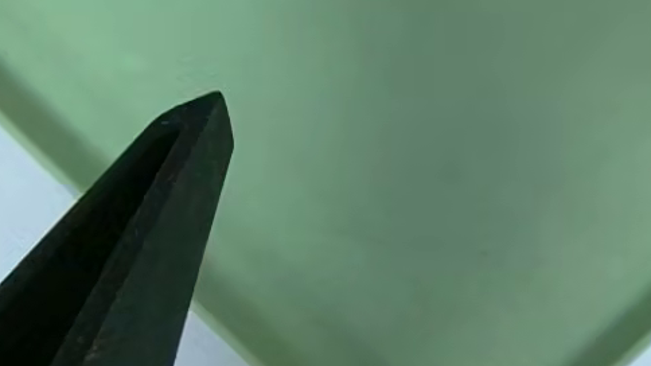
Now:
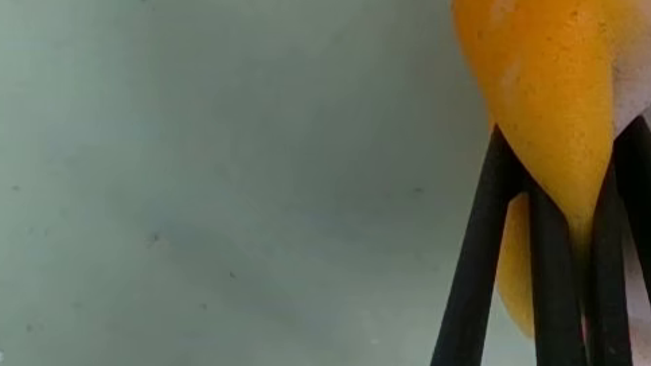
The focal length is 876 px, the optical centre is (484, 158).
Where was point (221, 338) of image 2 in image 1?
[596, 39]
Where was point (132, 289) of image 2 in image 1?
[549, 1]
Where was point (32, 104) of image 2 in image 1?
out of view
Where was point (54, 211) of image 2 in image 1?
out of view
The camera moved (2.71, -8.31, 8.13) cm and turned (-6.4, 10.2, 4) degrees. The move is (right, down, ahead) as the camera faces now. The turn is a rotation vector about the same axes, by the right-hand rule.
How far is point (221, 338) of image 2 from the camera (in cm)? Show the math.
Same point in image 1: (596, 39)
Lens distortion: small
With the camera's turn undone = (596, 39) rotated by (6.4, -10.2, -4) degrees = (428, -64)
Parallax in y = -64 − 338 = -402 px
Pixels from centre = -64 − 158 = -222 px
Depth = (focal length × move down − pixels from centre × move ahead) / parallax = (876 × (-8.31) − (-222) × 8.13) / (-402) = (-7279.56 − (-1804.86)) / (-402) = -5474.7 / (-402) = 13.6 cm
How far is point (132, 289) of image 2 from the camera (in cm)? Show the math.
Same point in image 1: (549, 1)
Lens distortion: small
With the camera's turn undone = (549, 1) rotated by (6.4, -10.2, -4) degrees = (377, -102)
Parallax in y = -102 − 289 = -391 px
Pixels from centre = -102 − 158 = -260 px
Depth = (focal length × move down − pixels from centre × move ahead) / parallax = (876 × (-8.31) − (-260) × 8.13) / (-391) = (-7279.56 − (-2113.8)) / (-391) = -5165.76 / (-391) = 13.2 cm
